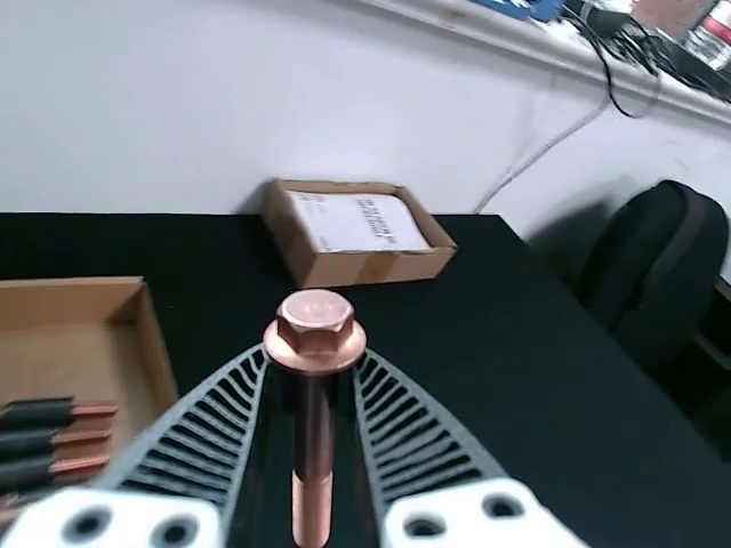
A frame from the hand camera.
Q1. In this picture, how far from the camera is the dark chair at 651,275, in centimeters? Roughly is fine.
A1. Approx. 88 cm

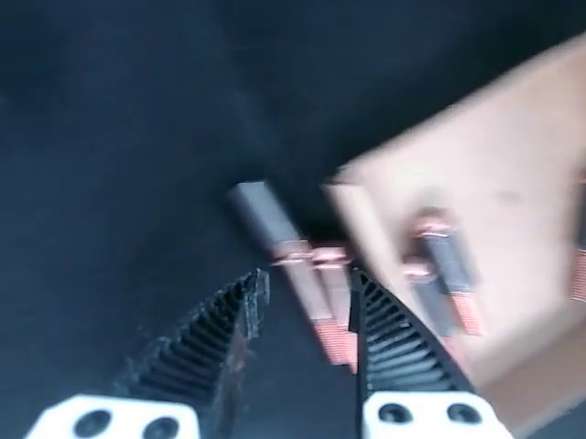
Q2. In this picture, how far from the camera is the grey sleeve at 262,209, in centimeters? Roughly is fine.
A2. Approx. 20 cm

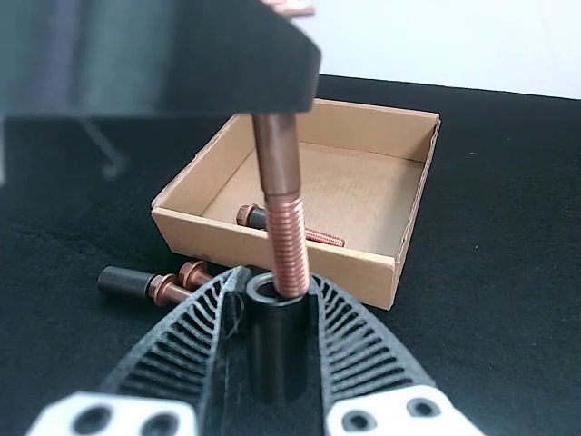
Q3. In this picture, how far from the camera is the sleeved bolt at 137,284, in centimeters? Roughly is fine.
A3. Approx. 25 cm

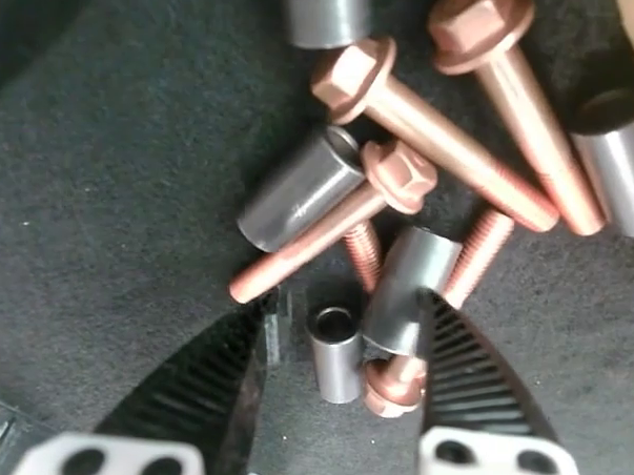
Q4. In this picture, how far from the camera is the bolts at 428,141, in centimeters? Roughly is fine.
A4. Approx. 11 cm

